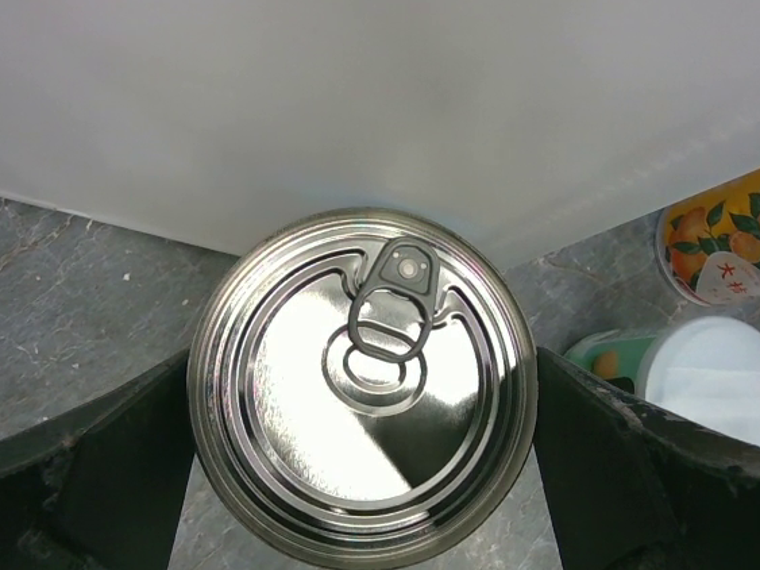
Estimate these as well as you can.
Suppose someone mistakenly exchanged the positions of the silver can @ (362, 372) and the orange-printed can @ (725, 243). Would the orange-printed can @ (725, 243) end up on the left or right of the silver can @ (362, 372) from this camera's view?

left

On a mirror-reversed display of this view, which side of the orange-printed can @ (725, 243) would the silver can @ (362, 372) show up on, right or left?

right

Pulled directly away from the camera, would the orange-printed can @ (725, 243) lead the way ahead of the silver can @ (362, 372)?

yes

